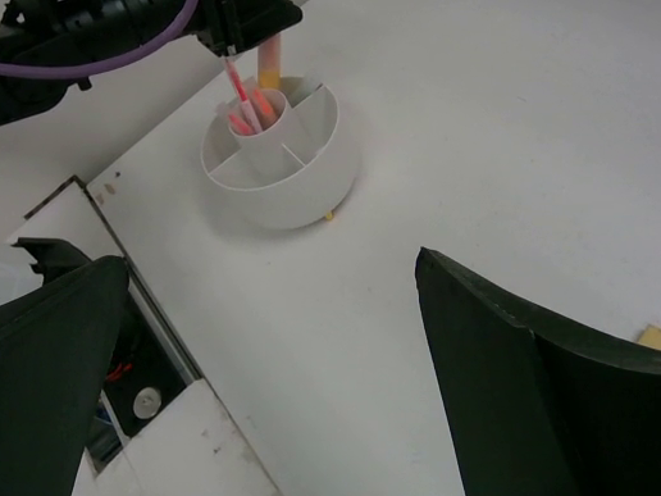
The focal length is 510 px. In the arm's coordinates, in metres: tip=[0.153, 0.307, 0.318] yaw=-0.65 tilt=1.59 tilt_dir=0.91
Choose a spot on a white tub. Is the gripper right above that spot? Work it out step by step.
White tub: at (311, 180)
Going straight down, the gripper lands at: (437, 478)
Gap right in the image ≈ -0.054 m
Gap up in the image ≈ 0.233 m
Image right, in the arm's axes = (cos(yaw), sin(yaw)) = (cos(-0.65), sin(-0.65)) = (0.796, -0.605)
Image up, in the arm's axes = (-sin(yaw), cos(yaw)) = (0.605, 0.796)
Move = gap right × image right + gap up × image up = -0.054 × (0.796, -0.605) + 0.233 × (0.605, 0.796) = (0.098, 0.218) m
Goal = tip + move = (0.153, 0.307) + (0.098, 0.218) = (0.251, 0.525) m
Length of the move = √(0.098² + 0.218²) = 0.239 m
Lined up (within 0.02 m)? 0.239 ≥ 0.02, so no
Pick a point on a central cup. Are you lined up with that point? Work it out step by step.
Central cup: at (270, 133)
Going straight down, the gripper lands at: (437, 478)
Gap right in the image ≈ -0.079 m
Gap up in the image ≈ 0.265 m
Image right, in the arm's axes = (cos(yaw), sin(yaw)) = (cos(-0.65), sin(-0.65)) = (0.796, -0.605)
Image up, in the arm's axes = (-sin(yaw), cos(yaw)) = (0.605, 0.796)
Move = gap right × image right + gap up × image up = -0.079 × (0.796, -0.605) + 0.265 × (0.605, 0.796) = (0.097, 0.259) m
Goal = tip + move = (0.153, 0.307) + (0.097, 0.259) = (0.250, 0.566) m
Length of the move = √(0.097² + 0.259²) = 0.277 m
Lined up (within 0.02 m)? 0.277 ≥ 0.02, so no
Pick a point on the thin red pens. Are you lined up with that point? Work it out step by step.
Thin red pens: at (245, 108)
Going straight down, the gripper lands at: (437, 478)
Gap right in the image ≈ -0.104 m
Gap up in the image ≈ 0.308 m
Image right, in the arm's axes = (cos(yaw), sin(yaw)) = (cos(-0.65), sin(-0.65)) = (0.796, -0.605)
Image up, in the arm's axes = (-sin(yaw), cos(yaw)) = (0.605, 0.796)
Move = gap right × image right + gap up × image up = -0.104 × (0.796, -0.605) + 0.308 × (0.605, 0.796) = (0.104, 0.308) m
Goal = tip + move = (0.153, 0.307) + (0.104, 0.308) = (0.257, 0.615) m
Length of the move = √(0.104² + 0.308²) = 0.325 m
Lined up (within 0.02 m)? 0.325 ≥ 0.02, so no
